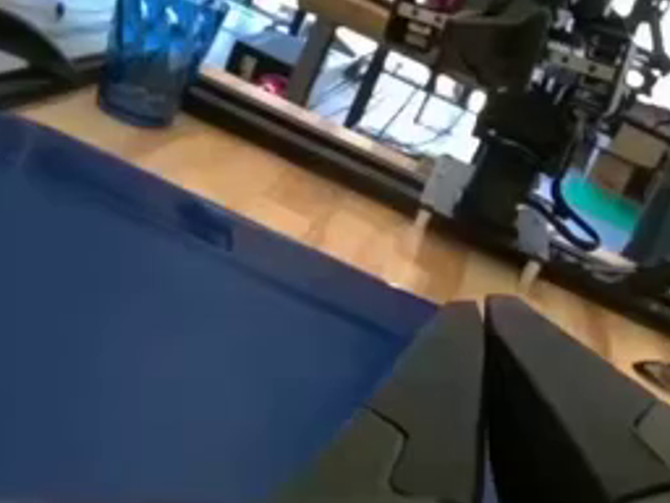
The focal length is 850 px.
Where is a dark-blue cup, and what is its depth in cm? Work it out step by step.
Position in the image: (168, 11)
Endpoints: (112, 28), (196, 70)
Span in the image = sqrt((196 - 112)^2 + (70 - 28)^2) = 94 px
Real span: about 7.4 cm
Depth = focal length * real span / span in the image = 850 * 7.4 / 94 = 66.9 cm
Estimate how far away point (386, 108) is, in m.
3.180
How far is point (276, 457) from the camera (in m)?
0.391
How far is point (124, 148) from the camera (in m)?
0.643
